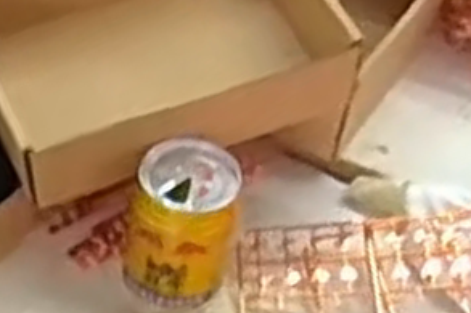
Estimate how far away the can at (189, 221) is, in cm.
68.9
